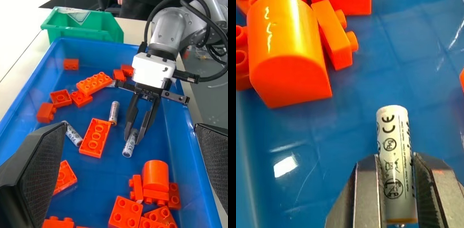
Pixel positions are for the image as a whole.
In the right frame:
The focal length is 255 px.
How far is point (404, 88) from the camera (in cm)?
13.0
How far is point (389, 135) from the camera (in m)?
0.105
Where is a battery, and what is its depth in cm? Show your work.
Position in the image: (395, 152)
Edge pixels: (391, 105), (400, 223)
Span in pixels = √((400 - 391)² + (223 - 105)²) = 118 px
True span ≈ 4.8 cm
Depth = focal length · true span / span in pixels = 255 · 4.8 / 118 = 10.4 cm
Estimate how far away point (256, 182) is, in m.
0.110
